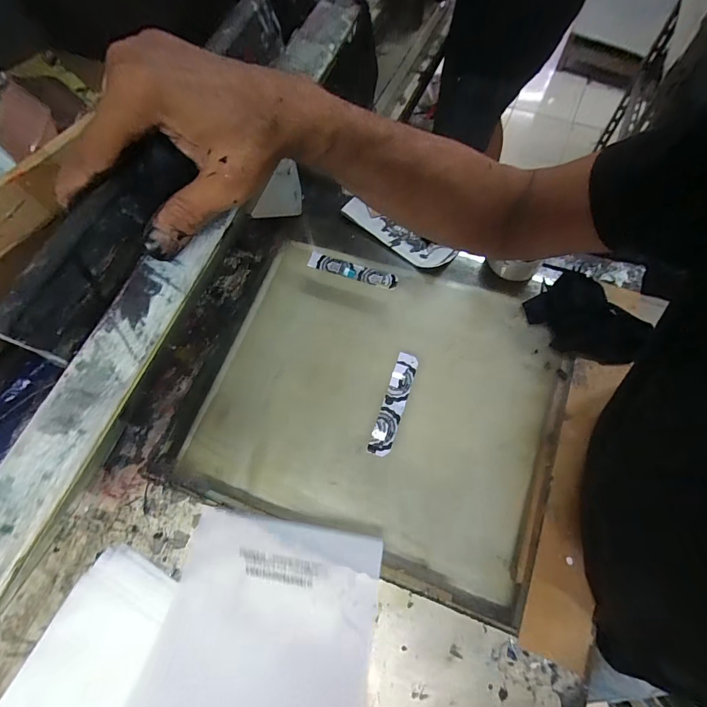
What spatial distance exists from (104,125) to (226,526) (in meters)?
0.469

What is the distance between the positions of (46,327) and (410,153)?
0.824ft

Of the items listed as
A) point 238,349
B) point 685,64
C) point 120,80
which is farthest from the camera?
point 685,64

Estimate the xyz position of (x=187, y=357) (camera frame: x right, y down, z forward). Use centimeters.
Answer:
(-26.3, 0.6, 59.1)

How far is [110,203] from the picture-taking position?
20.9 centimetres

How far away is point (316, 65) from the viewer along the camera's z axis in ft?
0.928

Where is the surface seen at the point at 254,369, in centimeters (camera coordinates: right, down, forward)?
(-16.0, 2.6, 60.2)

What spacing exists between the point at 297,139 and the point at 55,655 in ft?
2.059

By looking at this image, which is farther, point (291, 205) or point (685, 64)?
point (685, 64)

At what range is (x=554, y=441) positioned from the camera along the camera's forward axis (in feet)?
1.739

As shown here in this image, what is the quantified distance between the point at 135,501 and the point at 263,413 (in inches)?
8.13

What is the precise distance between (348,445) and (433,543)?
0.180 meters

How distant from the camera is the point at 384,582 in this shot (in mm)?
471

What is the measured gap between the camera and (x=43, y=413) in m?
0.181

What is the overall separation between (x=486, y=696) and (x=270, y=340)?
539mm

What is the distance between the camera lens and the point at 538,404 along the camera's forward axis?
55.9cm

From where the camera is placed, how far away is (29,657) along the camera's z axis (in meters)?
0.451

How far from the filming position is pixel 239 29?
0.851 ft

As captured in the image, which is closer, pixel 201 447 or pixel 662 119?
pixel 201 447

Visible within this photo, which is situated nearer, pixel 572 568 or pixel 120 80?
pixel 120 80

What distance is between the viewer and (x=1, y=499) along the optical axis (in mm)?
170

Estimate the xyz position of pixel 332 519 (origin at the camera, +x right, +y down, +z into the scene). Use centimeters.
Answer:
(-3.0, 23.6, 53.0)

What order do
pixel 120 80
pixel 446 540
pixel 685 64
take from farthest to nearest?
pixel 685 64
pixel 446 540
pixel 120 80
